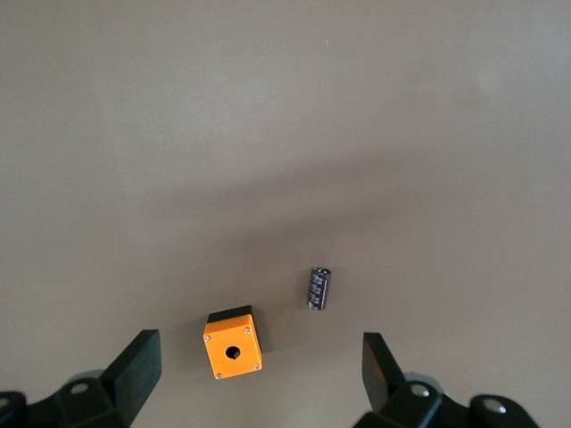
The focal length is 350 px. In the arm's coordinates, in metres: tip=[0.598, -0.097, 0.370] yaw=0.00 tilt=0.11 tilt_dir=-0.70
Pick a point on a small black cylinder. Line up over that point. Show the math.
Small black cylinder: pixel (319, 274)
Spot straight below the gripper: (257, 210)
Gap right in the picture ≈ 0.093 m
Gap up in the picture ≈ -0.102 m
Picture right, in the arm's axes = (cos(yaw), sin(yaw)) = (cos(0.00), sin(0.00)) = (1.000, 0.000)
Picture up, in the arm's axes = (-sin(yaw), cos(yaw)) = (0.000, 1.000)
Move = gap right · picture right + gap up · picture up = 0.093 · (1.000, 0.000) + (-0.102) · (0.000, 1.000) = (0.093, -0.102) m
Goal = tip + move = (0.598, -0.097) + (0.093, -0.102) = (0.691, -0.199) m
Length of the move = √(0.093² + (-0.102)²) = 0.138 m
Lined up before the move (within 0.02 m)? 0.138 ≥ 0.02, so no
